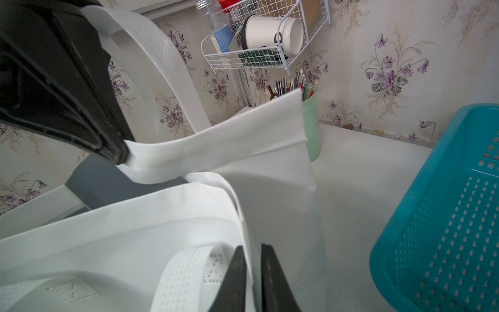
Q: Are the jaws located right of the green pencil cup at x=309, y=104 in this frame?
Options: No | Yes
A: No
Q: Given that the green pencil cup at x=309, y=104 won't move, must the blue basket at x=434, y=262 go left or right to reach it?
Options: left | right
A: left
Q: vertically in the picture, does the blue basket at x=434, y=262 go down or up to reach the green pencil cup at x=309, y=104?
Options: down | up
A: up
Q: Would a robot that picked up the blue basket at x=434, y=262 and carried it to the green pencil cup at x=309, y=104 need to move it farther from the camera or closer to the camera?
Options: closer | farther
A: farther
